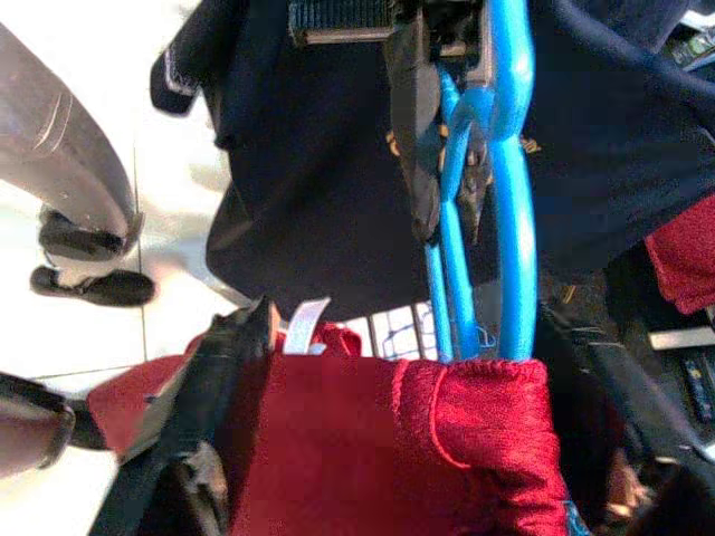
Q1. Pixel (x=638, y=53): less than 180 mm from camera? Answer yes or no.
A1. no

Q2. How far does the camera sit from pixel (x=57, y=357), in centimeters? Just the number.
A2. 72.2

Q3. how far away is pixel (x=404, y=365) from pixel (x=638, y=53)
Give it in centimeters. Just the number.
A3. 29.1

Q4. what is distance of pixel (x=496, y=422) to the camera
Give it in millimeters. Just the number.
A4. 73

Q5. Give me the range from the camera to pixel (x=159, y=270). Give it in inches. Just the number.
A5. 32.0

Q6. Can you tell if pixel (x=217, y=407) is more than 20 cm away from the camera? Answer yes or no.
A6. no

